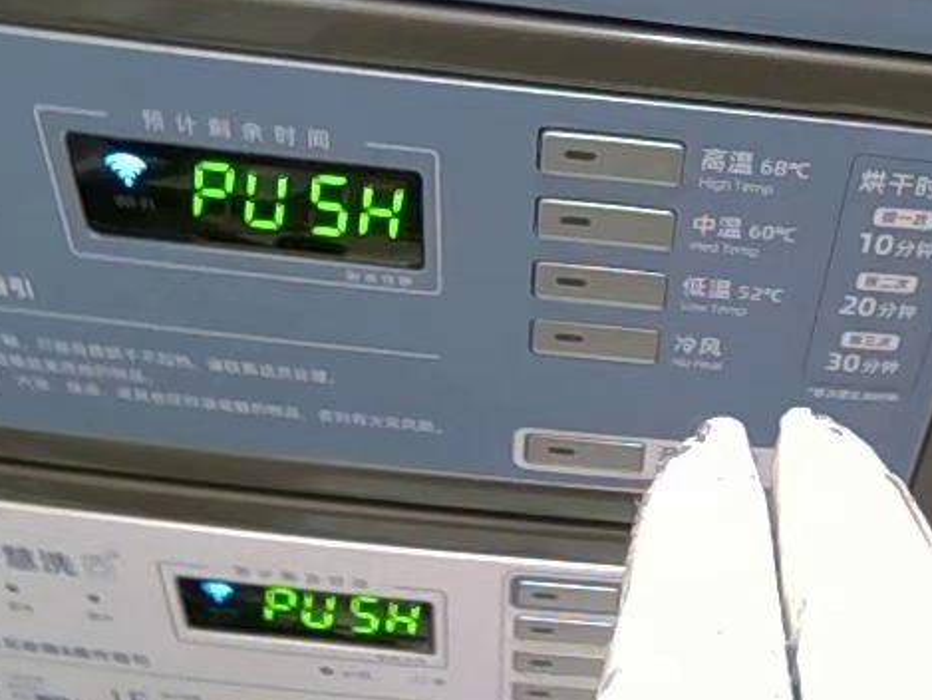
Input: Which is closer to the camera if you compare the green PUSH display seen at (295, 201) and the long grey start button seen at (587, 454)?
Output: Between the green PUSH display seen at (295, 201) and the long grey start button seen at (587, 454), the one that comes first in depth is the green PUSH display.
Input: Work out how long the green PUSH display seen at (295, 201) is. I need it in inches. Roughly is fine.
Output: In real life, the green PUSH display seen at (295, 201) is about 3 inches long.
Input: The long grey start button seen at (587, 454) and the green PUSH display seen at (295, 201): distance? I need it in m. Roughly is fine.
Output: The distance of the long grey start button seen at (587, 454) from the green PUSH display seen at (295, 201) is about 0.09 metres.
